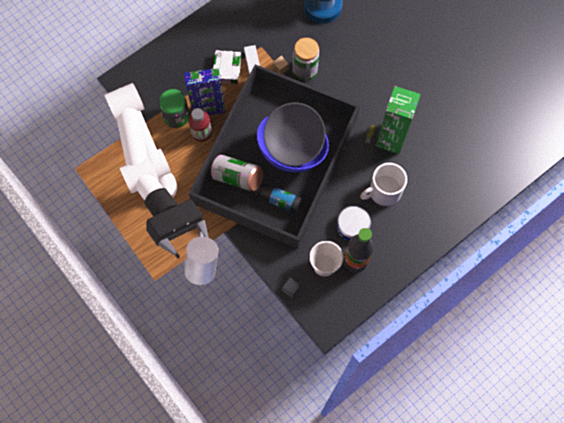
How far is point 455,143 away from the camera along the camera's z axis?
216.0 cm

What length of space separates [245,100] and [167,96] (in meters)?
0.214

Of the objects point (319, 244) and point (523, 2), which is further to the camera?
point (523, 2)

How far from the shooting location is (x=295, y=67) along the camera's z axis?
2.166 m

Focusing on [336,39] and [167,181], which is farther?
[336,39]

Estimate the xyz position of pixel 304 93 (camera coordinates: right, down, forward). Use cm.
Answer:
(6.0, -31.4, 216.8)

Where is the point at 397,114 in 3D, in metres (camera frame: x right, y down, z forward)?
(0.278, -0.234, 1.949)

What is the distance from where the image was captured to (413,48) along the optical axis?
2.252 meters

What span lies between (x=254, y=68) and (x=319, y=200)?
0.392m

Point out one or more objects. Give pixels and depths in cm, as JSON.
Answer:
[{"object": "can", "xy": [236, 173], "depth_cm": 203.0}, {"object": "block", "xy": [291, 287], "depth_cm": 199.5}]

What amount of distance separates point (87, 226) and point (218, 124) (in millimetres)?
1094

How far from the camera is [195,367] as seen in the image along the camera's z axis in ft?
9.500

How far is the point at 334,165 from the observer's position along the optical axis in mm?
2097

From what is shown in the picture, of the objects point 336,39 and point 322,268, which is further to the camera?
point 336,39

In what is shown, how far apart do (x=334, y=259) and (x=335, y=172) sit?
0.241 meters

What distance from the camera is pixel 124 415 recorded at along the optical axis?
111.79 inches

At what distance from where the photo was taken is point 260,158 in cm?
213.9

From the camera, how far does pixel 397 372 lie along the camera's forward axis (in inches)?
113.93
